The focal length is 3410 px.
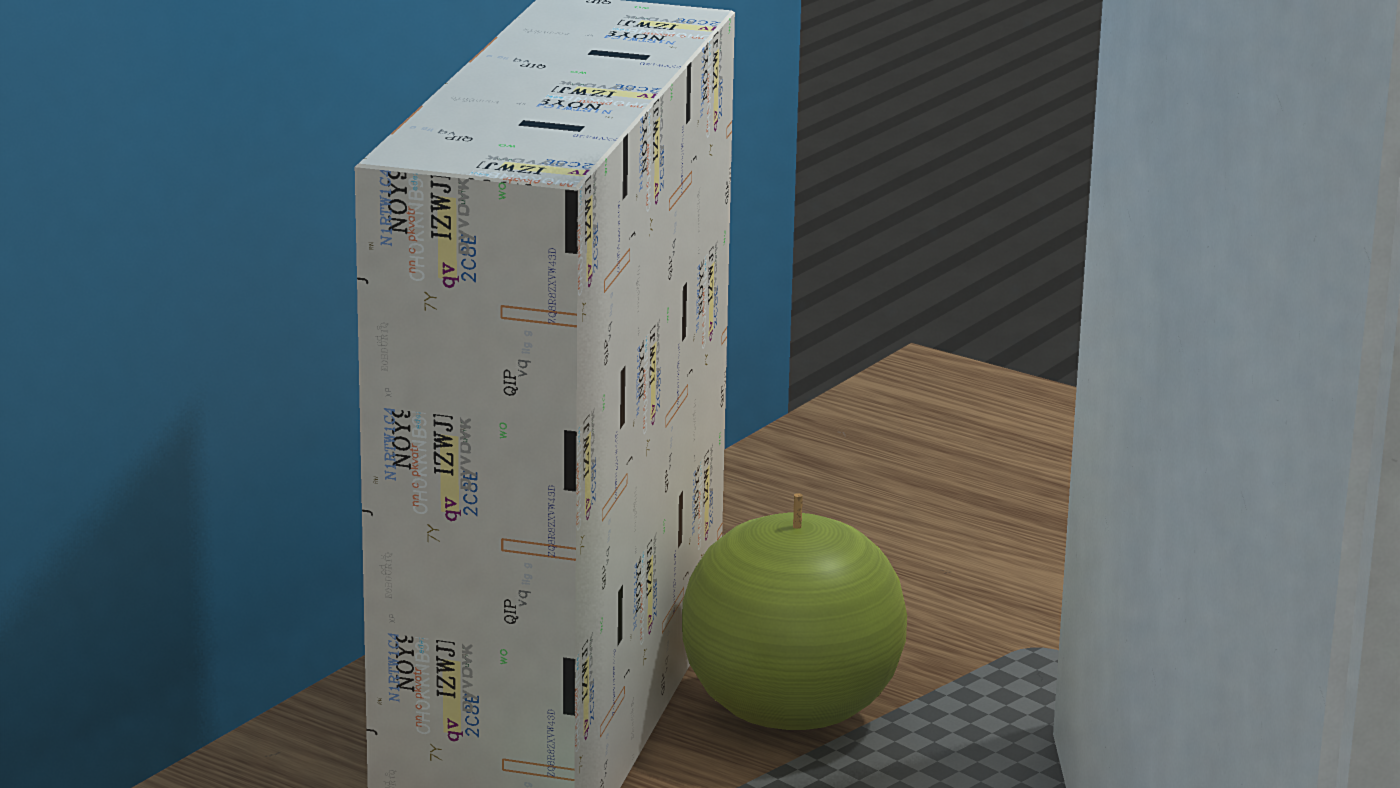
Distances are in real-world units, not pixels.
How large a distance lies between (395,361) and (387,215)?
0.132 ft

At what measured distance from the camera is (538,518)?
892mm

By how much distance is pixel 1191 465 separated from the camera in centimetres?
77.4

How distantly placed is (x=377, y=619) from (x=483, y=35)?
0.920 ft

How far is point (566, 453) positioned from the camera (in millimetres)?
883

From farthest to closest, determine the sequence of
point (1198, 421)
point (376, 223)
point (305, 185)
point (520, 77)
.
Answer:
point (305, 185) > point (520, 77) > point (376, 223) > point (1198, 421)

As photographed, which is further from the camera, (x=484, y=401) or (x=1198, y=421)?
(x=484, y=401)

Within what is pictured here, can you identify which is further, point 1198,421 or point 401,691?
point 401,691

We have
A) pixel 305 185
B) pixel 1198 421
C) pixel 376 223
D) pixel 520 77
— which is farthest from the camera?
pixel 305 185

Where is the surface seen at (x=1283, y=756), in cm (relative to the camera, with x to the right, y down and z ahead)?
(11.4, 7.1, 66.6)

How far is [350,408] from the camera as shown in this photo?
1.12 m

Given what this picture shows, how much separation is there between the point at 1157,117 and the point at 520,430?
18.4cm

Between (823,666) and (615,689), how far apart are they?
6.3 centimetres

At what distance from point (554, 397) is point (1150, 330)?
155 mm

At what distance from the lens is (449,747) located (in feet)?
3.04

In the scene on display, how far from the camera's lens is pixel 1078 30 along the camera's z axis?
13.088 feet

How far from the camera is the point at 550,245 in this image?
2.828 ft

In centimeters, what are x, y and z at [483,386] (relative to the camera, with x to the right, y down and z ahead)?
(-5.6, -0.2, 88.2)

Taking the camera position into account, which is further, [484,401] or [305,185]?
[305,185]

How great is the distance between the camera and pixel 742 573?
98.1 cm

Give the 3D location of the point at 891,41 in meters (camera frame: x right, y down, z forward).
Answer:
(0.221, -0.407, 3.934)

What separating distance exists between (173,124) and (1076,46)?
9.816 feet

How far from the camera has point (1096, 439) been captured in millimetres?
925
